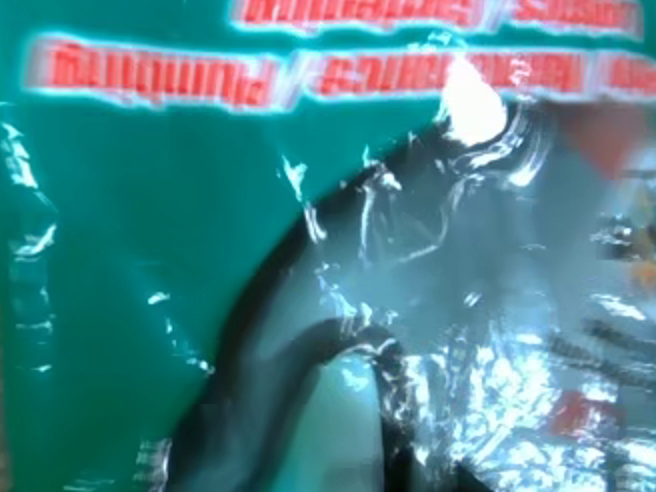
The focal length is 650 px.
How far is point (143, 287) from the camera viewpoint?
0.08 m

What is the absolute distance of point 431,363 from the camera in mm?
93

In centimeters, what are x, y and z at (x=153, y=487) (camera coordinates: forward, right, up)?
(7.8, -2.2, -3.0)

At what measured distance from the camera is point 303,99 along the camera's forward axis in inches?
3.32

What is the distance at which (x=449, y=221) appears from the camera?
94 millimetres

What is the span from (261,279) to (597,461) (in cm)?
6.2

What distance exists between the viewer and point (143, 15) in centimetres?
7.7

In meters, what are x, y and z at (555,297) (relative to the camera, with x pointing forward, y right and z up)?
(0.103, 0.034, -0.008)

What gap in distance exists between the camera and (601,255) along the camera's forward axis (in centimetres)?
10.8

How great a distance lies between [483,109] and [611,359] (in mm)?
46

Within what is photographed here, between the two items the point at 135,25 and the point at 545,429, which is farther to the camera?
the point at 545,429

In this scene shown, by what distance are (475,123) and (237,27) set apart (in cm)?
3.6

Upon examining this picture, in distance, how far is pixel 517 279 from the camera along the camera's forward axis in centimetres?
10.0

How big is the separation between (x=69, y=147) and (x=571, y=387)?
8.1 centimetres

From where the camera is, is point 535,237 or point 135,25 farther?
point 535,237

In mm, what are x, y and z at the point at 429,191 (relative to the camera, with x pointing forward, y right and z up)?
(92, 14, 8)

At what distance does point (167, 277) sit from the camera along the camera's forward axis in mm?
80

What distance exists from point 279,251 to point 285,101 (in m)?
0.02

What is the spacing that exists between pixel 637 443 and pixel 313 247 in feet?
0.21

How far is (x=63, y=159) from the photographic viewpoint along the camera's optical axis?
77 millimetres

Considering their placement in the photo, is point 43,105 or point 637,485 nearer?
point 43,105
